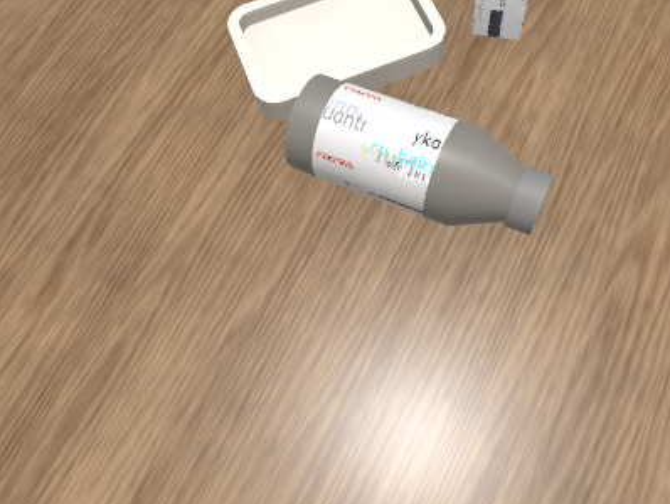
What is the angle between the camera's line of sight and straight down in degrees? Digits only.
25
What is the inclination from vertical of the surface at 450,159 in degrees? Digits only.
73
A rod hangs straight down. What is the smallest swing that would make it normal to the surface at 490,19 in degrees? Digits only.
90
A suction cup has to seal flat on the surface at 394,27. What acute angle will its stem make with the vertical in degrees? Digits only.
0
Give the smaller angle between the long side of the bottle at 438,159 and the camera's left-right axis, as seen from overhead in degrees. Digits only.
26
